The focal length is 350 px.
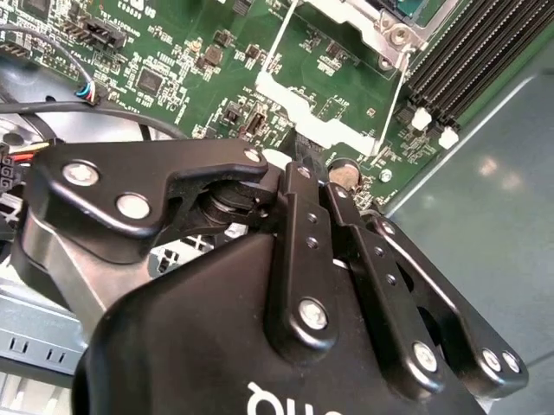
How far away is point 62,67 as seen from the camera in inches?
7.10

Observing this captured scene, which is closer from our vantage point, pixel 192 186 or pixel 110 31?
pixel 192 186

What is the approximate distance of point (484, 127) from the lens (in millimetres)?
190

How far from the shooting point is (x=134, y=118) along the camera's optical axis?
189 millimetres

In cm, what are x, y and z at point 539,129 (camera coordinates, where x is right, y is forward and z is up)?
(12.4, 15.9, 3.6)

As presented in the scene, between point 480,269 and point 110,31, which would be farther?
point 480,269

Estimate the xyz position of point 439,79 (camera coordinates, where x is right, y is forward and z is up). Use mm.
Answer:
(87, 180, 68)

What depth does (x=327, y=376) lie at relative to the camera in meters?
0.065

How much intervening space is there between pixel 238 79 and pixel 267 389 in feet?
0.533

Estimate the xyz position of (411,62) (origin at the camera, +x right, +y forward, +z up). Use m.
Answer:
(0.072, 0.179, 0.076)

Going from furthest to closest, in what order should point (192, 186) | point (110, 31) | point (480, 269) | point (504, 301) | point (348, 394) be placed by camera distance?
1. point (504, 301)
2. point (480, 269)
3. point (110, 31)
4. point (192, 186)
5. point (348, 394)

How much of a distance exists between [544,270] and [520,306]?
4.8cm

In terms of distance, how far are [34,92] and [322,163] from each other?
0.577ft

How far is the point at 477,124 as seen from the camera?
193mm

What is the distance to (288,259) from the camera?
0.256 ft

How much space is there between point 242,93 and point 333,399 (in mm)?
163

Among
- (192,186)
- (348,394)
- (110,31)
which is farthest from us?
(110,31)

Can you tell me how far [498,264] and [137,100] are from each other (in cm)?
29.7

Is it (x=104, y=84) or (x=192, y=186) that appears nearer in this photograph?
(x=192, y=186)

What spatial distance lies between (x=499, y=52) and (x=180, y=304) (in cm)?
19.9

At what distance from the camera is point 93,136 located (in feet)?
0.721

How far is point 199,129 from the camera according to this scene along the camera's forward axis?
202 mm

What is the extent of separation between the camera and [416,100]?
178 millimetres
